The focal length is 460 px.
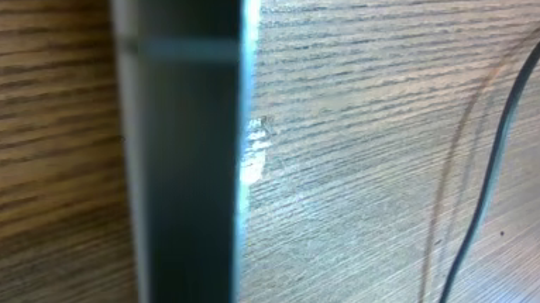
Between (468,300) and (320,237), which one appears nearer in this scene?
(320,237)

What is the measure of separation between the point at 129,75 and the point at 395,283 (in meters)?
0.18

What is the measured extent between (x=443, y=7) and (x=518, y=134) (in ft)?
0.39

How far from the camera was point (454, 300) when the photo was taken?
0.29 meters

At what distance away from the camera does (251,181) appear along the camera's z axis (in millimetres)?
122

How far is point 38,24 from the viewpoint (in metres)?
0.07

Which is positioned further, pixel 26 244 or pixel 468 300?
pixel 468 300

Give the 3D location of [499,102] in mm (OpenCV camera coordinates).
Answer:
(99, -21, 208)

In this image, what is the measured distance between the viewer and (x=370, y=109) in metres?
0.14

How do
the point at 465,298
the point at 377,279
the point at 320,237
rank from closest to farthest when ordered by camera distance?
the point at 320,237 < the point at 377,279 < the point at 465,298

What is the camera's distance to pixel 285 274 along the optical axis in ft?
0.50

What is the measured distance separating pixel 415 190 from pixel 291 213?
0.07 metres

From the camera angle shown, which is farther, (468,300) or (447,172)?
(468,300)

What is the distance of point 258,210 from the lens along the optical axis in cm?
12.8

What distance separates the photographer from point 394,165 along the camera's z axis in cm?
17.0

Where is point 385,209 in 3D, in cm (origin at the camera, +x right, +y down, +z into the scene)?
(4.4, 2.3, 18.0)

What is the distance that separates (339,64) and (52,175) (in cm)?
7.9

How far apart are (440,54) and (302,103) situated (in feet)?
0.21

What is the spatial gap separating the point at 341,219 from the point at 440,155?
0.188 ft

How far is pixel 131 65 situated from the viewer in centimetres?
8.2

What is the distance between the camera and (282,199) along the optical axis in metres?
0.13

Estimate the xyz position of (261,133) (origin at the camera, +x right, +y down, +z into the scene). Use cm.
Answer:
(-0.2, -0.4, 11.7)

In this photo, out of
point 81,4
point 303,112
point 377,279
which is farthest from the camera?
point 377,279
